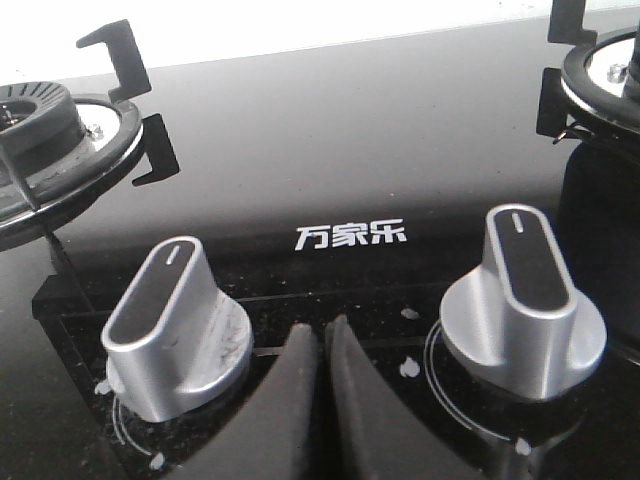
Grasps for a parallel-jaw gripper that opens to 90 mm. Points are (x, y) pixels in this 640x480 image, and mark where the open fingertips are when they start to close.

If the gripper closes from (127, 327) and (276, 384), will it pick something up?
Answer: Yes

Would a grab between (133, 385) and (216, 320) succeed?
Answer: No

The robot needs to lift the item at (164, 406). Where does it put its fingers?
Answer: [[76, 411], [281, 313]]

